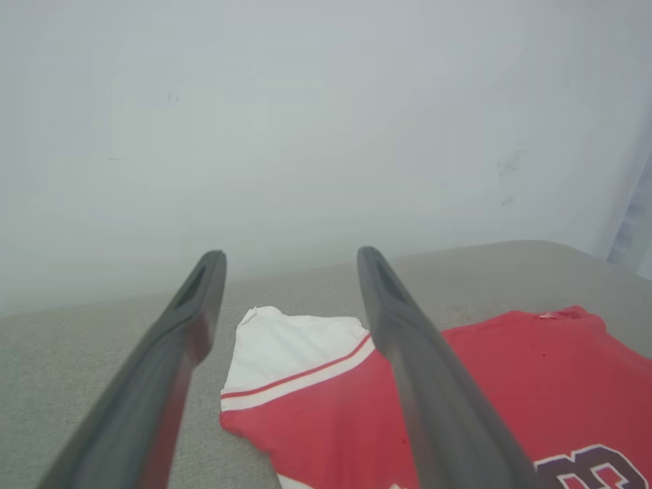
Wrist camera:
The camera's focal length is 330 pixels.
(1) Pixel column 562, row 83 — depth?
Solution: It's roughly 74.2 centimetres from the lens.
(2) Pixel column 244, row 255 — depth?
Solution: It's roughly 64.9 centimetres from the lens.
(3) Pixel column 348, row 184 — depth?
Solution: It's roughly 66.5 centimetres from the lens.
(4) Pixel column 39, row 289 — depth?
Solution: It's roughly 55.1 centimetres from the lens.
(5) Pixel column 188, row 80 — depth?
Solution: It's roughly 50.2 centimetres from the lens.
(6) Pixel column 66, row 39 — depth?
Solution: It's roughly 42.9 centimetres from the lens.
